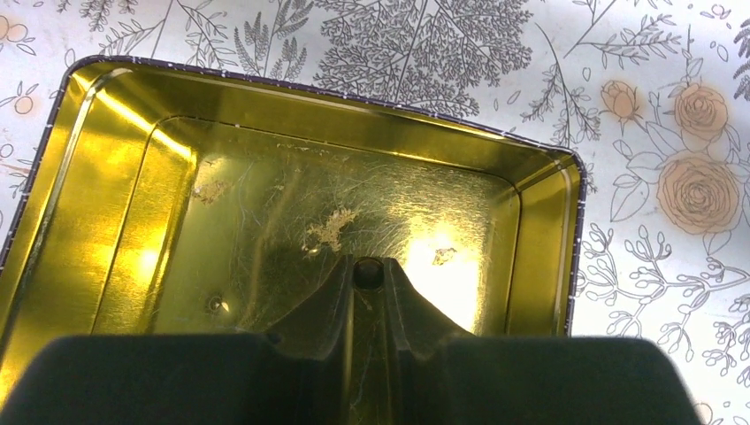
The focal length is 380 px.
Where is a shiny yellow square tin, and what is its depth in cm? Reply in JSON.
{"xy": [219, 179], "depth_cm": 16.9}
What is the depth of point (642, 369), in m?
0.032
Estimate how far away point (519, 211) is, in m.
0.175
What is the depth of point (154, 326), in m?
0.161
